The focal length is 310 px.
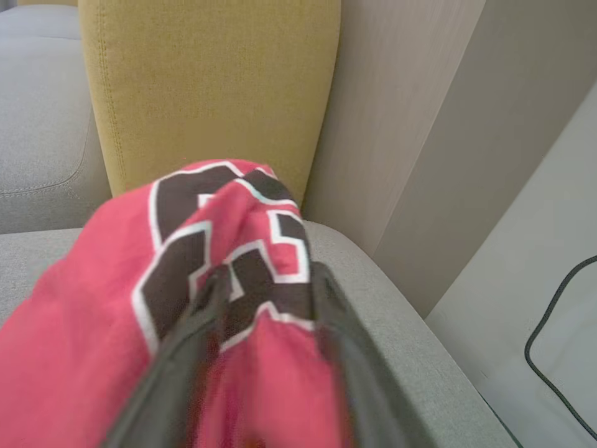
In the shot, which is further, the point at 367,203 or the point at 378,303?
the point at 367,203

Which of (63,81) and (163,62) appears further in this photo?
(63,81)

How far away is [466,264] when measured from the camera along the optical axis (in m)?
0.56

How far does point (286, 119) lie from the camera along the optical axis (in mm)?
415

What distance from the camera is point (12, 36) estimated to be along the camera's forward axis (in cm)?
100.0

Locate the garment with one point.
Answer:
(116, 312)

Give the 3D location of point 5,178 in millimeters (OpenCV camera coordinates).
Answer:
(-398, -65, 377)

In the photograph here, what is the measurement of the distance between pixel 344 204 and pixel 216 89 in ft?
0.77

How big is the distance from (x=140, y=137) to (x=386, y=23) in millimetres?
308

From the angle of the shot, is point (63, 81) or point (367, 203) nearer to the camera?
point (367, 203)

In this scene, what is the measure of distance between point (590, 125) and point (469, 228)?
18.0 cm

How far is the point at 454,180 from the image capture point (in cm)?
40.0

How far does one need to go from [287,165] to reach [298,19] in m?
0.18

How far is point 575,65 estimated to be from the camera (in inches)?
13.92

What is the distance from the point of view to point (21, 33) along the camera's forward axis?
1.04 metres

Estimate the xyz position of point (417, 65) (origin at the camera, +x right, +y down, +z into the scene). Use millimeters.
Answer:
(120, -162, 338)

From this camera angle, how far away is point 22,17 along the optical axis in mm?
1329

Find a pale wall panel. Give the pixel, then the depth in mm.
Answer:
[414, 156], 353 mm

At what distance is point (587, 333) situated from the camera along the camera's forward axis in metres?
0.40
